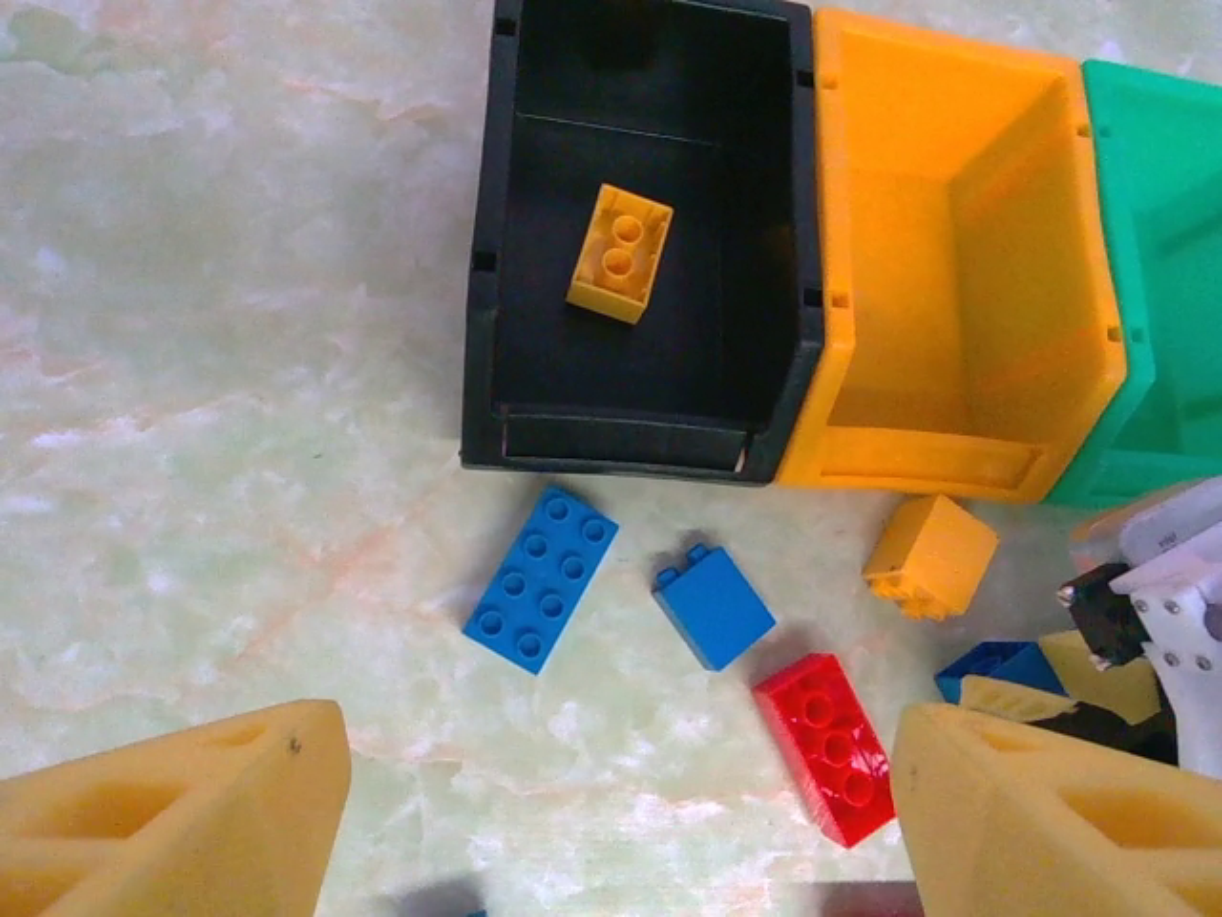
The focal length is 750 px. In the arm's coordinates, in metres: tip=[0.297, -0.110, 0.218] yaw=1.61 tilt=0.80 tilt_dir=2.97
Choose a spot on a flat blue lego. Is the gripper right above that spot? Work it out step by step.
Flat blue lego: pixel (541, 579)
Spot straight below the gripper: (508, 669)
Error right in the image ≈ 0.008 m
Error up in the image ≈ 0.033 m
Image right, in the arm's axes = (cos(yaw), sin(yaw)) = (cos(1.61), sin(1.61)) = (-0.039, 0.999)
Image up, in the arm's axes = (-sin(yaw), cos(yaw)) = (-0.999, -0.039)
Move = error right · image right + error up · image up = 0.008 · (-0.039, 0.999) + 0.033 · (-0.999, -0.039) = (-0.033, 0.007) m
Goal = tip + move = (0.297, -0.110) + (-0.033, 0.007) = (0.264, -0.103) m
Distance to move = √((-0.033)² + 0.007²) = 0.034 m
Lined up (within 0.02 m)? 0.034 ≥ 0.02, so no
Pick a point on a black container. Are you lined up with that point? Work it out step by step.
Black container: pixel (638, 446)
Spot straight below the gripper: (508, 669)
Error right in the image ≈ 0.040 m
Error up in the image ≈ 0.080 m
Image right, in the arm's axes = (cos(yaw), sin(yaw)) = (cos(1.61), sin(1.61)) = (-0.039, 0.999)
Image up, in the arm's axes = (-sin(yaw), cos(yaw)) = (-0.999, -0.039)
Move = error right · image right + error up · image up = 0.040 · (-0.039, 0.999) + 0.080 · (-0.999, -0.039) = (-0.081, 0.037) m
Goal = tip + move = (0.297, -0.110) + (-0.081, 0.037) = (0.216, -0.073) m
Distance to move = √((-0.081)² + 0.037²) = 0.089 m
Lined up (within 0.02 m)? 0.089 ≥ 0.02, so no
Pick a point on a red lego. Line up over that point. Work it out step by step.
Red lego: pixel (825, 747)
Spot straight below the gripper: (508, 669)
Error right in the image ≈ 0.121 m
Error up in the image ≈ -0.028 m
Image right, in the arm's axes = (cos(yaw), sin(yaw)) = (cos(1.61), sin(1.61)) = (-0.039, 0.999)
Image up, in the arm's axes = (-sin(yaw), cos(yaw)) = (-0.999, -0.039)
Move = error right · image right + error up · image up = 0.121 · (-0.039, 0.999) + (-0.028) · (-0.999, -0.039) = (0.023, 0.122) m
Goal = tip + move = (0.297, -0.110) + (0.023, 0.122) = (0.320, 0.012) m
Distance to move = √(0.023² + 0.122²) = 0.124 m
Lined up to begin with (within 0.02 m)? 0.124 ≥ 0.02, so no
